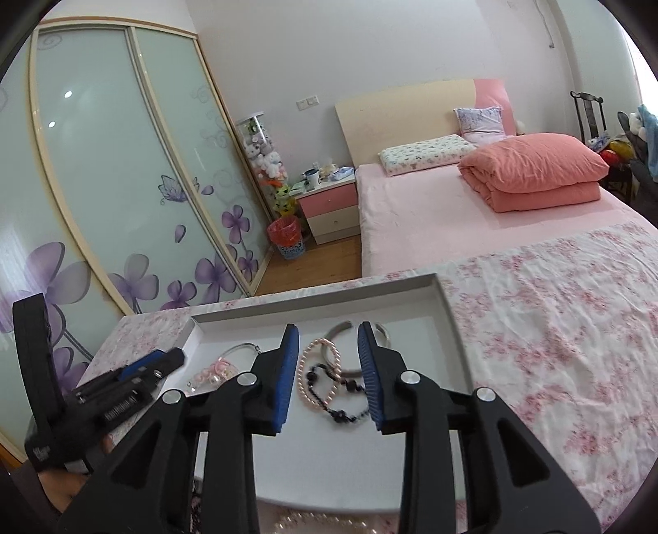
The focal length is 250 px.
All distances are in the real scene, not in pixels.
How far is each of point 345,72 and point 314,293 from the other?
2018mm

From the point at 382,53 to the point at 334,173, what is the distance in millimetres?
1118

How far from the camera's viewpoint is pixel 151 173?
3.456 ft

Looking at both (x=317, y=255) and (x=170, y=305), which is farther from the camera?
(x=317, y=255)

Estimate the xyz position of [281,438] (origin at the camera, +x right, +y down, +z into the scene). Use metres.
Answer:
(-0.041, 0.148, 0.180)

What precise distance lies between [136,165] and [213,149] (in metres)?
0.757

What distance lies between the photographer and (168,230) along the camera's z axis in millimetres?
1163

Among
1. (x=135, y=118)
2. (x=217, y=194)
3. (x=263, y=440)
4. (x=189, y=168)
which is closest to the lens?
(x=263, y=440)

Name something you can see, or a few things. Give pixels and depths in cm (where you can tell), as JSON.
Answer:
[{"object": "silver bangle", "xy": [348, 326]}, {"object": "tray", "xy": [448, 321], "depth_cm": 20.3}, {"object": "black bead bracelet", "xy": [341, 399]}, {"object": "white pearl strand", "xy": [322, 519]}, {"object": "floral cloth", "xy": [555, 329]}, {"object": "pink pearl bracelet", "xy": [321, 357]}]

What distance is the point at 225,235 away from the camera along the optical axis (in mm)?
1627

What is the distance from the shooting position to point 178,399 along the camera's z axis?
0.057 metres

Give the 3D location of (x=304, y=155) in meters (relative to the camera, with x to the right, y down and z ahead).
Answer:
(-0.208, -0.943, 1.994)

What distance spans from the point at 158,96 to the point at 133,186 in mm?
677

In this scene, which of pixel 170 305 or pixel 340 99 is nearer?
pixel 170 305

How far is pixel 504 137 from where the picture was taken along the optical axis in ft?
4.626

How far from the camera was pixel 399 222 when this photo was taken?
104.9 cm

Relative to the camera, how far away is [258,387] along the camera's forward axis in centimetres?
6.8

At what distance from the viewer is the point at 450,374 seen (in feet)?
0.587
